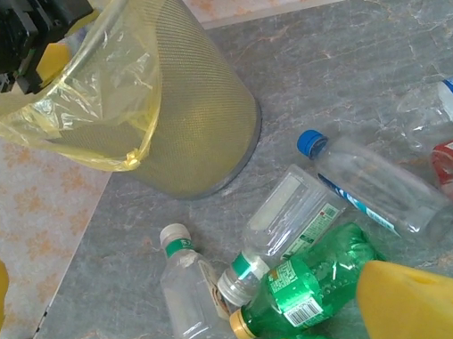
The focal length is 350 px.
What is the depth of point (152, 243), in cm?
53.3
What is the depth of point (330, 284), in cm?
30.5
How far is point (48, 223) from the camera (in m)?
0.686
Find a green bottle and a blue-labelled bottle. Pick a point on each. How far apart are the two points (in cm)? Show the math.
Green bottle: pixel (308, 287), depth ≈ 30.8 cm
Blue-labelled bottle: pixel (386, 191), depth ≈ 31.0 cm
Gap across the image ≈ 11.1 cm
Depth gap = 31.0 − 30.8 = 0.2 cm
Straight-line distance = √(gap across the image² + depth gap²) = √(11.1² + 0.2²) = 11.1 cm
